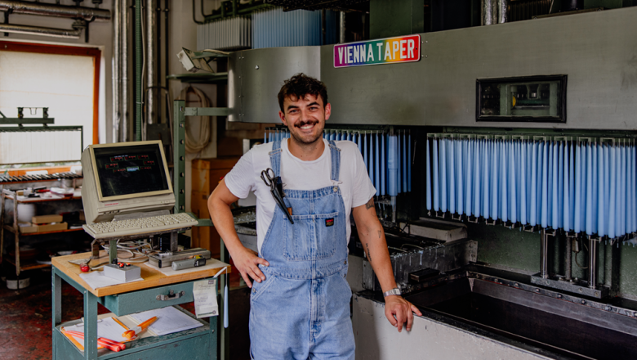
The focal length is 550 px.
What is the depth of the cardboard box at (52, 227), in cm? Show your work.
Endpoints: (34, 226), (67, 224)
True span ≈ 29.2 cm
Apparent span = √((67 − 34)² + (226 − 224)²) = 33 px
Distance from the camera = focal length × true span ÷ apparent span = 550 × 29.2 ÷ 33 = 486.7 cm
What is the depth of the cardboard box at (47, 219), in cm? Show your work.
Endpoints: (31, 220), (62, 218)
True span ≈ 27.2 cm
Apparent span = √((62 − 31)² + (220 − 218)²) = 31 px
Distance from the camera = focal length × true span ÷ apparent span = 550 × 27.2 ÷ 31 = 482.6 cm
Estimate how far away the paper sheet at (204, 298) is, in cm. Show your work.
Endpoints: (204, 279), (206, 317)
True span ≈ 15.8 cm
Apparent span = √((206 − 204)² + (317 − 279)²) = 38 px
Distance from the camera = focal length × true span ÷ apparent span = 550 × 15.8 ÷ 38 = 228.7 cm
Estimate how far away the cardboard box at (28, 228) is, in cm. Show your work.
Endpoints: (19, 228), (37, 227)
True span ≈ 15.0 cm
Apparent span = √((37 − 19)² + (228 − 227)²) = 18 px
Distance from the camera = focal length × true span ÷ apparent span = 550 × 15.0 ÷ 18 = 458.3 cm
